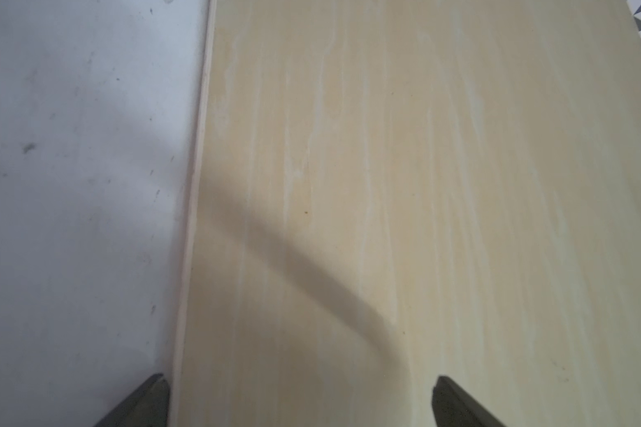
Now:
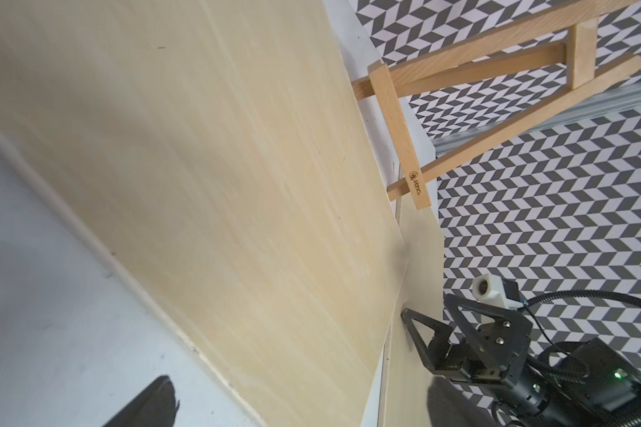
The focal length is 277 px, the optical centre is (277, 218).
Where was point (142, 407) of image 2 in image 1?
on the gripper
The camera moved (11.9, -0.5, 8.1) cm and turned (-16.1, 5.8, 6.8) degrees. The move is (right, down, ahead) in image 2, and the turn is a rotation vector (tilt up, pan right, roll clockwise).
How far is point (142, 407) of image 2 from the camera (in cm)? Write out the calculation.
Same point in image 1: it moves with the camera, so can't triangulate
Depth by eye ≈ 7.6 cm
